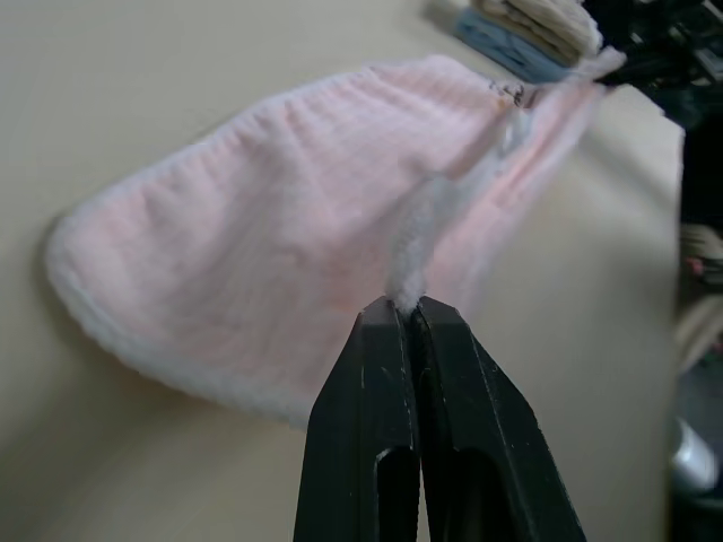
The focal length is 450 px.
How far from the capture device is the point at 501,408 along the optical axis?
0.206 feet

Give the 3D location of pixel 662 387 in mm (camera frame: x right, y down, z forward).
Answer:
(194, 75, 279)

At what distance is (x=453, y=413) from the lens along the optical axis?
2.41 inches

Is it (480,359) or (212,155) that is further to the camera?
(212,155)

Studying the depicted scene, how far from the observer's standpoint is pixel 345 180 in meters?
0.26

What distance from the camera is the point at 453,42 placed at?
533 millimetres

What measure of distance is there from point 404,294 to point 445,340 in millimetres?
20

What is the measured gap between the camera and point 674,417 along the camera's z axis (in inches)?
10.47

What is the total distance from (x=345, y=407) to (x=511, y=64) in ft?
1.92

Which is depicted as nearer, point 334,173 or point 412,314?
point 412,314

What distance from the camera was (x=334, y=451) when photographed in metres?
0.06

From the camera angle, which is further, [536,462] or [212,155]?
[212,155]

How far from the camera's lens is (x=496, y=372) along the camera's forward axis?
0.07 metres

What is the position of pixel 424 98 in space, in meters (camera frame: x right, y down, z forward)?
(0.052, -0.138, 0.353)

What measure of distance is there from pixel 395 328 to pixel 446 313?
0.01 meters

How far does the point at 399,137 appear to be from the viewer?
0.31 m

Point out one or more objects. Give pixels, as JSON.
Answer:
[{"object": "towel", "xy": [282, 216]}]

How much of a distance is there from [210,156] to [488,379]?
0.20 metres
